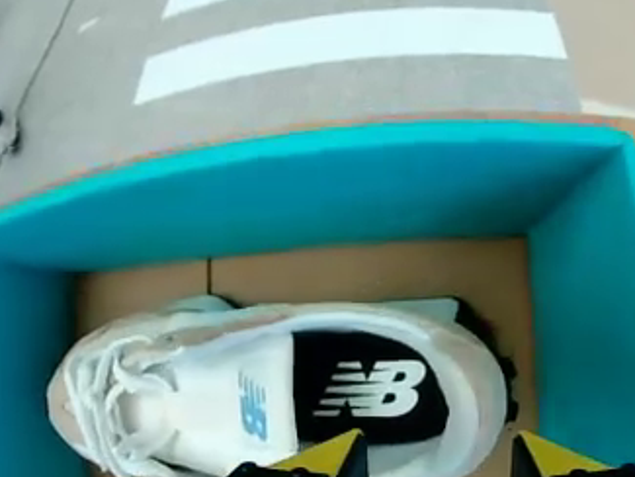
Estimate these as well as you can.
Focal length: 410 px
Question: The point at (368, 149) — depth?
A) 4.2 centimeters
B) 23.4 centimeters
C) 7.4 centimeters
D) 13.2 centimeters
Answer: D

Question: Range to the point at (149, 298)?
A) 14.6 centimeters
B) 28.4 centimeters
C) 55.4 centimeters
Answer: B

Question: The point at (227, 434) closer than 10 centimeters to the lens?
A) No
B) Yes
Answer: A

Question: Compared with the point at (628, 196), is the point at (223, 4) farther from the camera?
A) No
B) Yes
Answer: B

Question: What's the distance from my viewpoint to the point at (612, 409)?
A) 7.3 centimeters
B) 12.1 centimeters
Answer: B

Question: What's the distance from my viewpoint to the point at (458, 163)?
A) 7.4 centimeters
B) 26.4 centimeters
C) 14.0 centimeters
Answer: C

